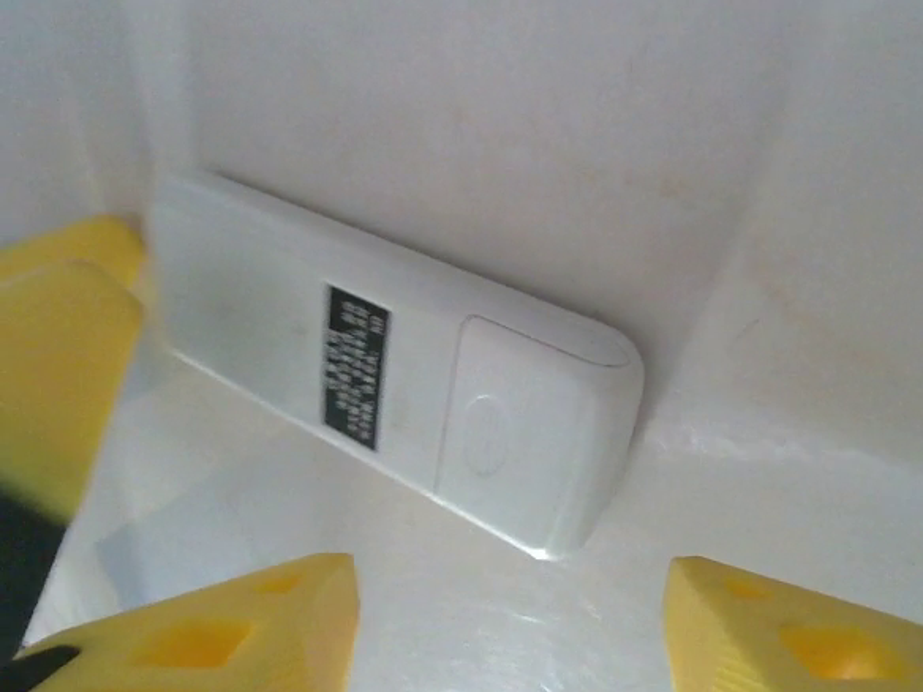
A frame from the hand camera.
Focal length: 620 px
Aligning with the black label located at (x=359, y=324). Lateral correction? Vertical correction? Roughly 1.3 inches left and 0.7 inches up.
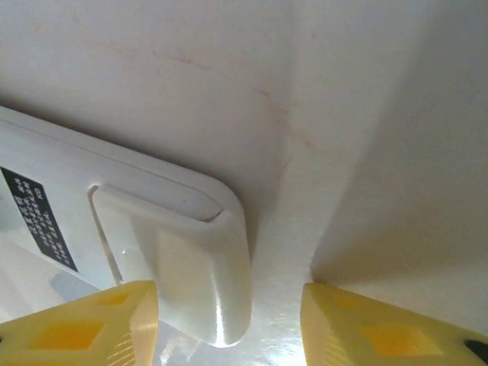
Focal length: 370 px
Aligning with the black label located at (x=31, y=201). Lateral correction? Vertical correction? Roughly 2.3 inches left and 0.6 inches up.
